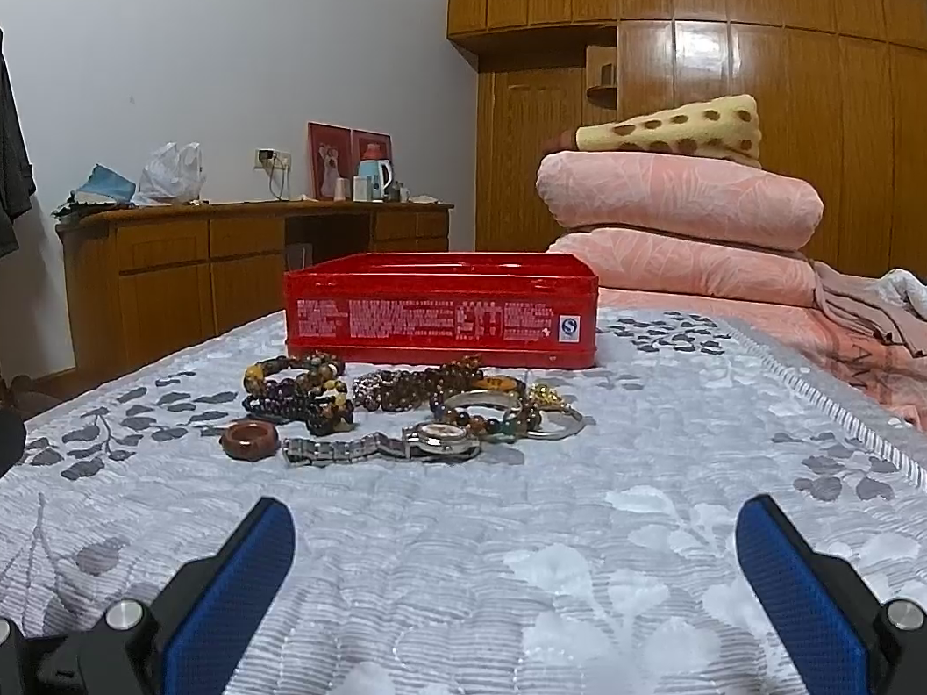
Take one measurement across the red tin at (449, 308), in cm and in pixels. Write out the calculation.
Physical span ~ 23.8 cm
Opposite edges: (285, 305), (597, 312)
Span in the image = sqrt((597 - 285)**2 + (312 - 305)**2) = 312 px
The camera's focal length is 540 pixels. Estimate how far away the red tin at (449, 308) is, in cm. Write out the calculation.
Depth = focal length * physical span / span in the image = 540 * 23.8 / 312 = 41.2 cm
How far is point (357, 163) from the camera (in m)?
2.936
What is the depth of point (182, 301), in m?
1.534
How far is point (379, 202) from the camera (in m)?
2.543
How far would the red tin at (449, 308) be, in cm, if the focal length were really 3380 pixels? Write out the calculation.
Depth = focal length * physical span / span in the image = 3380 * 23.8 / 312 = 257.8 cm
